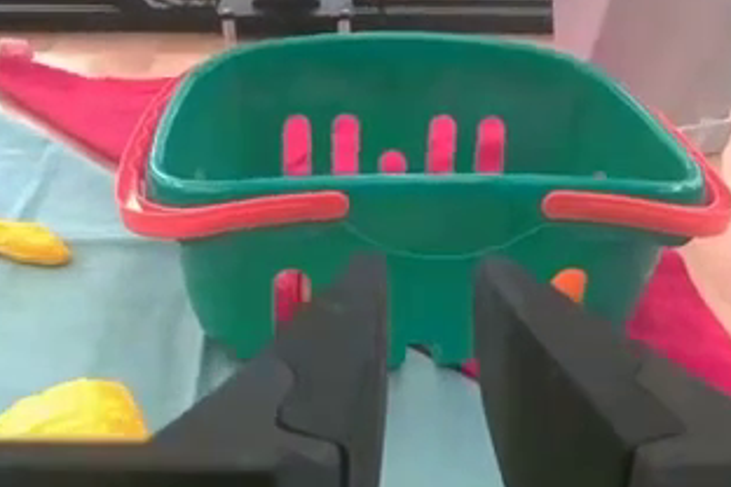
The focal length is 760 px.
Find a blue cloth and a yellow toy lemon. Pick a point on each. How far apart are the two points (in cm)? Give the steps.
Blue cloth: at (8, 328), depth ≈ 33.9 cm
Yellow toy lemon: at (85, 410), depth ≈ 24.1 cm
Gap in the image plane ≈ 6.9 cm
Depth gap = 33.9 − 24.1 = 9.8 cm
Total distance = √(gap in the image plane² + depth gap²) = √(6.9² + 9.8²) = 12.0 cm
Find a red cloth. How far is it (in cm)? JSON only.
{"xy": [92, 108], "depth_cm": 54.3}
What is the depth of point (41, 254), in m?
0.378
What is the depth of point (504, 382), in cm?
8.7
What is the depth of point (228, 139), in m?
0.391
